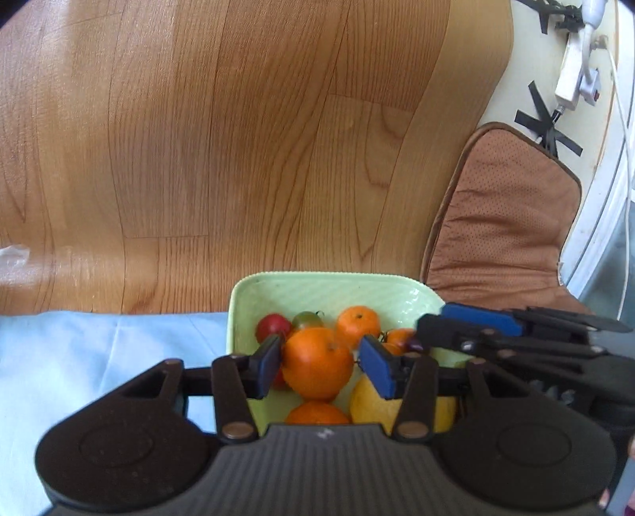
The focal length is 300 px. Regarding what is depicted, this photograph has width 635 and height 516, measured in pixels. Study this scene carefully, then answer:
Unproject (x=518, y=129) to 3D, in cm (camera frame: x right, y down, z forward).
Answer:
(25.1, -18.6, 29.3)

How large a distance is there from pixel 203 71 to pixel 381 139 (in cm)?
16.9

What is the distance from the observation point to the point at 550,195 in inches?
13.65

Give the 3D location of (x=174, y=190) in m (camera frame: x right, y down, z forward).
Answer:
(-0.131, -0.071, 0.226)

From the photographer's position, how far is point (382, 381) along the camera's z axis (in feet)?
0.36

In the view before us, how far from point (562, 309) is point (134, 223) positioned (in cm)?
58.5

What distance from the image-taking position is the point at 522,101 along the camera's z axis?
0.886 ft

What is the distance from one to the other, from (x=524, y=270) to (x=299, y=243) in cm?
37.4

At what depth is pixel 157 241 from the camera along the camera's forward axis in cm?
25.0

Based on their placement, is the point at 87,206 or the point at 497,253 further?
the point at 497,253

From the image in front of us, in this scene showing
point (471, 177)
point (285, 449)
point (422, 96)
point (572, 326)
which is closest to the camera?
point (285, 449)

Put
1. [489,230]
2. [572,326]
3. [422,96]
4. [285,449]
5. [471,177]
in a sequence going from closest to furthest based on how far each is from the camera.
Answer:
[285,449] → [572,326] → [422,96] → [471,177] → [489,230]

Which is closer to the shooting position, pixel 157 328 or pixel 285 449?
pixel 285 449

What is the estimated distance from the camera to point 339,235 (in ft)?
1.02

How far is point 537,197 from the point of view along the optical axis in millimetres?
339

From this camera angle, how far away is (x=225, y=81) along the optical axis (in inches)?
7.10

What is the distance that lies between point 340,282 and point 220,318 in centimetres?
11.1

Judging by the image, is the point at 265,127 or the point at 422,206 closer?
the point at 265,127

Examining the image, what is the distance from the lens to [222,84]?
0.594ft

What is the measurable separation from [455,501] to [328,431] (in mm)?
33

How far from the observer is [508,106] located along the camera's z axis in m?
0.27

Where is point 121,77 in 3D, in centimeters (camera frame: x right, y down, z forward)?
(-15.8, -15.1, 14.9)

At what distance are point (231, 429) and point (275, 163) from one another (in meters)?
0.23
